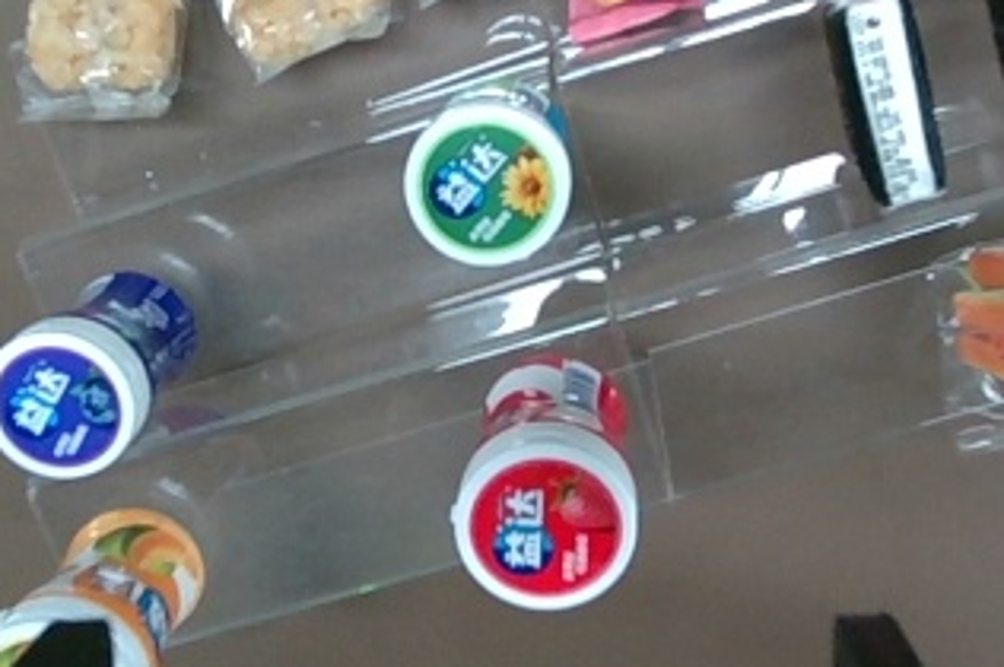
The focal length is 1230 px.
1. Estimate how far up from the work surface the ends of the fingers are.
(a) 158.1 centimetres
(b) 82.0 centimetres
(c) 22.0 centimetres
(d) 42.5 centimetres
(d) 42.5 centimetres
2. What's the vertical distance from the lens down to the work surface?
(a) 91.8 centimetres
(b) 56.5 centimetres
(b) 56.5 centimetres
